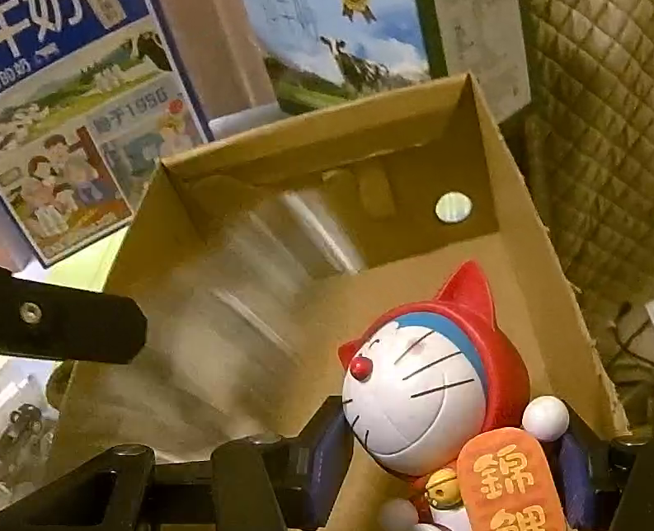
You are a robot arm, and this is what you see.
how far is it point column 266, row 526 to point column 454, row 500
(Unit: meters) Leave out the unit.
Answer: 0.054
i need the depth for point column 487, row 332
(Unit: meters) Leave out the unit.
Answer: 0.124
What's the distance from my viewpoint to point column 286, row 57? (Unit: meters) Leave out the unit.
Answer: 0.608
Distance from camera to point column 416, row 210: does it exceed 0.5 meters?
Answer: no
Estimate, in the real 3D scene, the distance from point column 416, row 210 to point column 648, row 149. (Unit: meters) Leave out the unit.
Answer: 0.400
